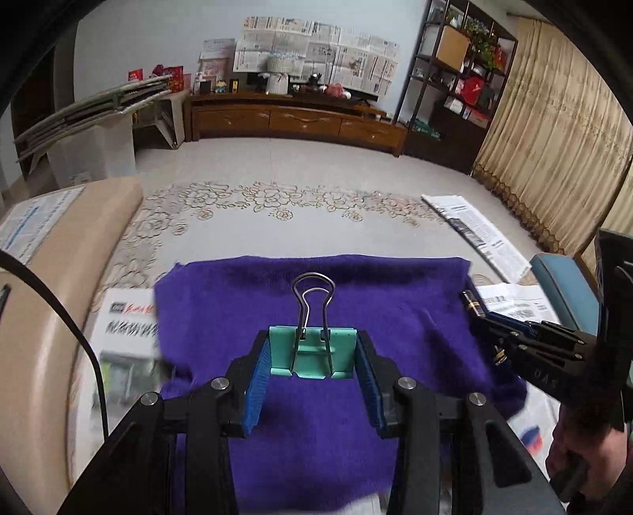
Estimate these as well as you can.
Work out how far the mint-green binder clip seen at (313, 351) is from the camera's viewpoint. [metres] Use a full sentence.
From the viewpoint of this photo, the mint-green binder clip seen at (313, 351) is 0.11 meters away.
Depth to the spot at (332, 88), please. [metres] Use a full sentence.
The distance between the camera and the spot at (332, 88) comes out to 1.45 meters.
Is the spot at (490, 196) set back farther from the camera than the spot at (201, 156)? Yes or no?
yes
